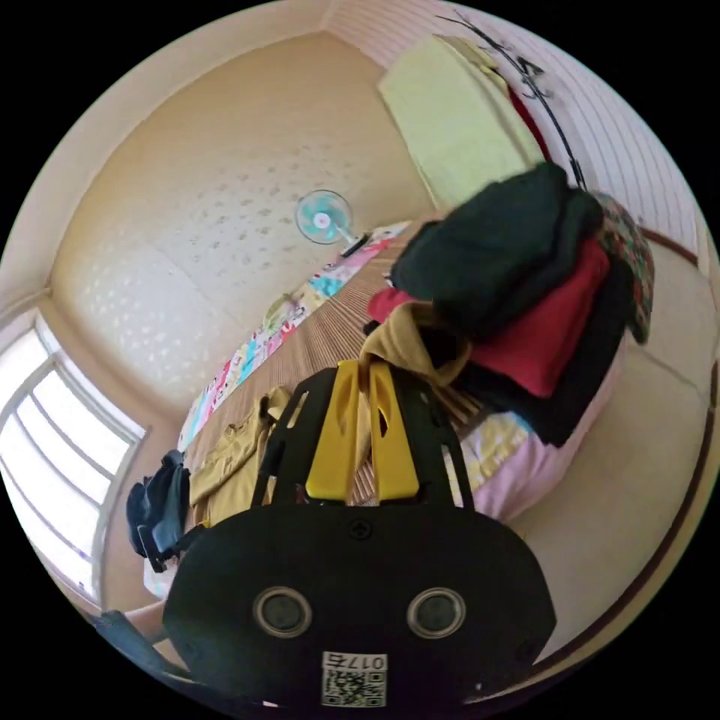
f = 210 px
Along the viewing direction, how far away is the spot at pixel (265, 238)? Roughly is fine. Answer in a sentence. The distance between the camera and the spot at pixel (265, 238) comes out to 145 cm.
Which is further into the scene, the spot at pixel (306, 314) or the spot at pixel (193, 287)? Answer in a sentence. In this photo, of the spot at pixel (306, 314) and the spot at pixel (193, 287), the more distant one is the spot at pixel (193, 287).
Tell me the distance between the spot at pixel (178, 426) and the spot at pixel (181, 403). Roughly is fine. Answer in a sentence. The spot at pixel (181, 403) lies at a distance from the spot at pixel (178, 426) of about 30 cm.
